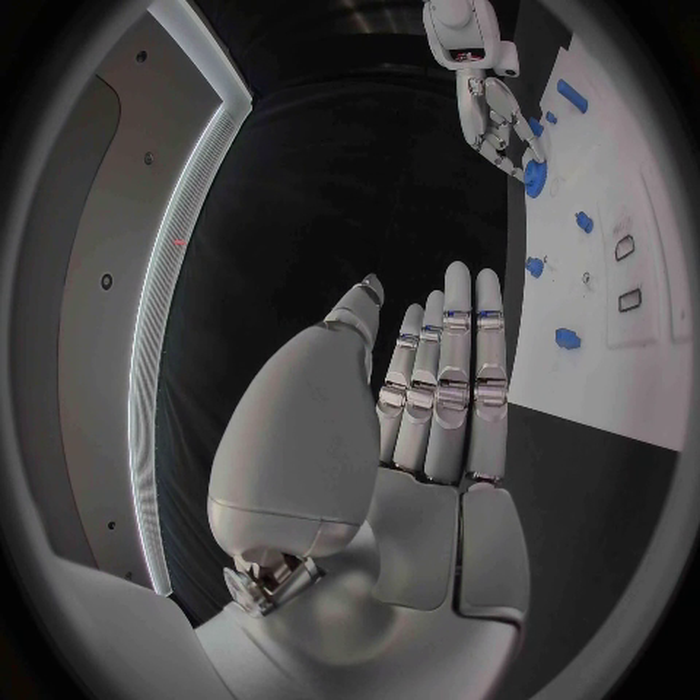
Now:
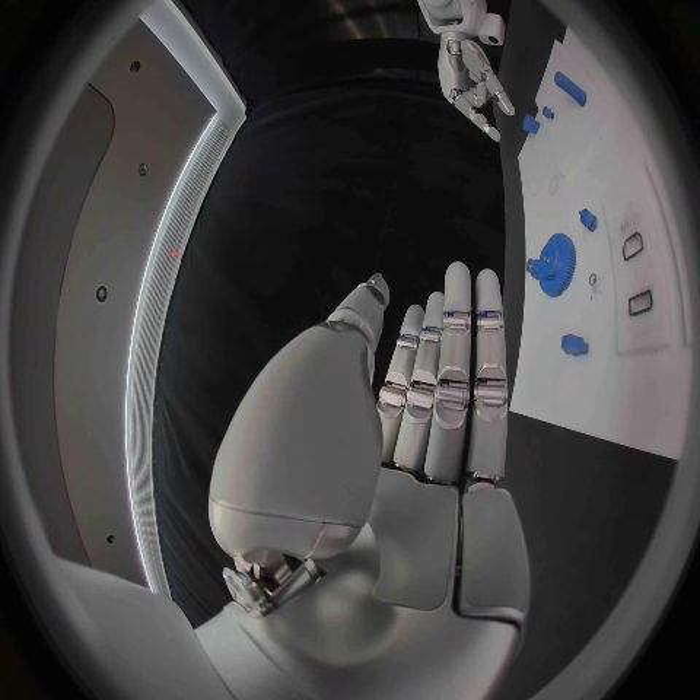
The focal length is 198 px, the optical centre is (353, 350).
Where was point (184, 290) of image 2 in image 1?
[189, 279]
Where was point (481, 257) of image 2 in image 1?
[484, 252]
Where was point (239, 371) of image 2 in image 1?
[244, 358]
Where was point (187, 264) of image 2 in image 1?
[192, 253]
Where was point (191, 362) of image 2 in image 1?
[195, 349]
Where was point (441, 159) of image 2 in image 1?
[446, 157]
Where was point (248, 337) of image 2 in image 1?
[253, 326]
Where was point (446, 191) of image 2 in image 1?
[451, 189]
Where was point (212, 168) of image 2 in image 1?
[217, 158]
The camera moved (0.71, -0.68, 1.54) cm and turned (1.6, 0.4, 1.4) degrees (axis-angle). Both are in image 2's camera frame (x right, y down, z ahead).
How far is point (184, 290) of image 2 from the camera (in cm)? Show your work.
Same point in image 1: (189, 279)
Lens distortion: too large to triangulate
Estimated depth ≈ 96.0 cm
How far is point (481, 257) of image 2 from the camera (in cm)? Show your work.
Same point in image 1: (484, 252)
Lens distortion: too large to triangulate
Estimated depth ≈ 52.6 cm
